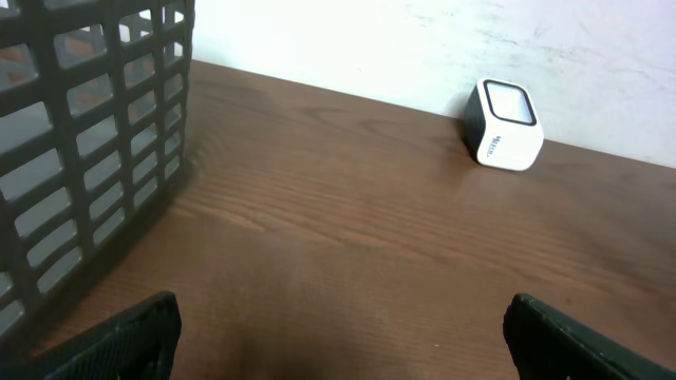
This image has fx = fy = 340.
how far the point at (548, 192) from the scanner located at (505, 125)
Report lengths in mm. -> 114 mm
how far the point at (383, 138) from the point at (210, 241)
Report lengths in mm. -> 290 mm
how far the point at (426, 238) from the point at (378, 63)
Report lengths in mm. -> 332 mm
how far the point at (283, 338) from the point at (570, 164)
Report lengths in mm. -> 542 mm
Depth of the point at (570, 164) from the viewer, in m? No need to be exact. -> 0.55 m
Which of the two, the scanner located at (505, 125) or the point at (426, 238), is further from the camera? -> the scanner located at (505, 125)
